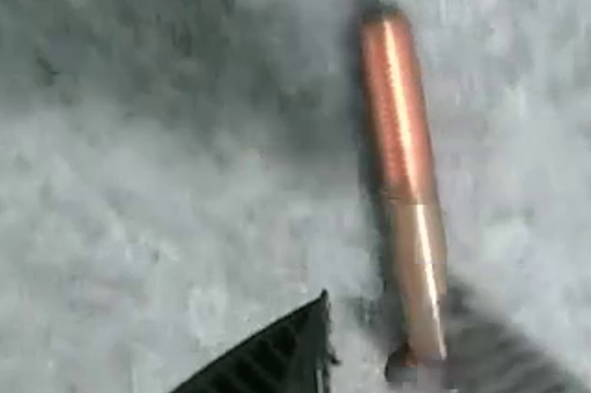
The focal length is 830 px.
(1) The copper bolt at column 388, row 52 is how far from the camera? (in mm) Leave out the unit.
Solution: 134
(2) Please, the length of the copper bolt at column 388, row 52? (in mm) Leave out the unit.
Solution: 65
